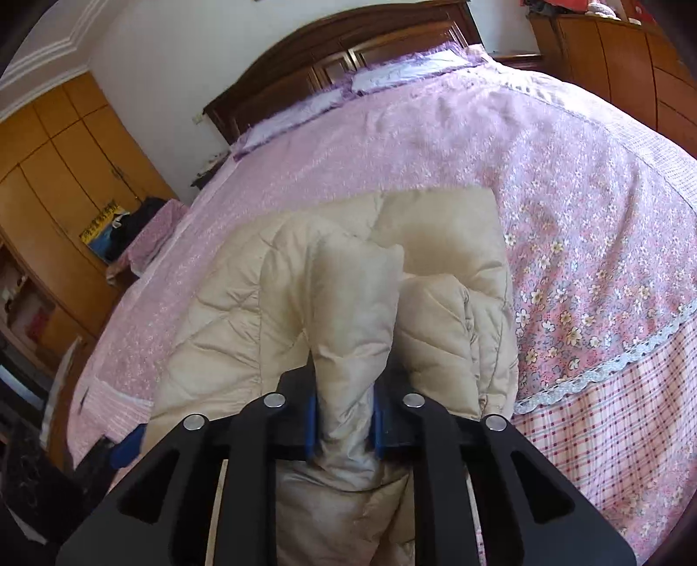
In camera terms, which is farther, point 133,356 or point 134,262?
point 134,262

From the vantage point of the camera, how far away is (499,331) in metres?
0.107

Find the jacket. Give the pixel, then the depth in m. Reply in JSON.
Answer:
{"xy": [349, 313], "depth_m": 0.084}

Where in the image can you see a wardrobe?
(65, 183)

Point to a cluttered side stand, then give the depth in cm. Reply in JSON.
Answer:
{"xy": [131, 236], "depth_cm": 133.3}

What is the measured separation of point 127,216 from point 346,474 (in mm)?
2065

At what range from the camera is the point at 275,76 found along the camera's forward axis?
1.393m

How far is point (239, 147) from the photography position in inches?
56.69

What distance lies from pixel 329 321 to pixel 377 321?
0.050 feet

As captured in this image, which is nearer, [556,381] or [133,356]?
[556,381]

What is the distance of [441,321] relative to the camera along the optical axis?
9.3cm

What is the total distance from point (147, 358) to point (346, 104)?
1.269m

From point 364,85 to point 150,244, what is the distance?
162.3cm

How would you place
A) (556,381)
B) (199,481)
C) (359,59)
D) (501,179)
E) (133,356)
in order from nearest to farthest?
(199,481) → (556,381) → (501,179) → (133,356) → (359,59)

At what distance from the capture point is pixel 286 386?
0.267 feet

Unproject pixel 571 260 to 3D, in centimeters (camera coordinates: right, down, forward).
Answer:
(17.6, -2.0, 15.6)

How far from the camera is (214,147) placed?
184.4 cm

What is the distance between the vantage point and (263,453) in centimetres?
5.3

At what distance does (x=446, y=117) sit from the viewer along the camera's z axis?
47.4 centimetres

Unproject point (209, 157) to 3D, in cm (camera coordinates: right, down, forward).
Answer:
(-117.6, -110.0, 189.7)
